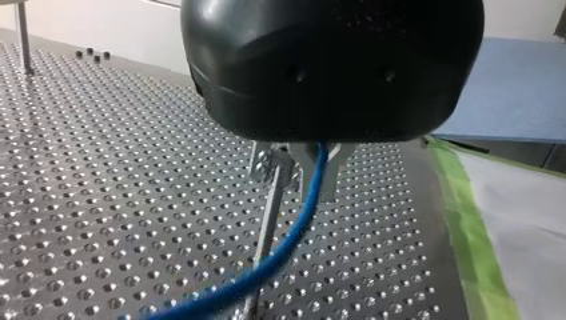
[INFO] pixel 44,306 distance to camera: 24 centimeters
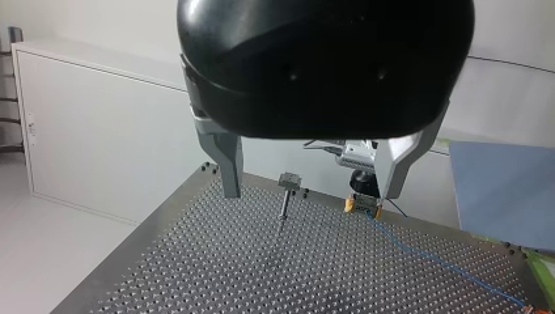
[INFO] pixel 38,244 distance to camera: 158 centimeters
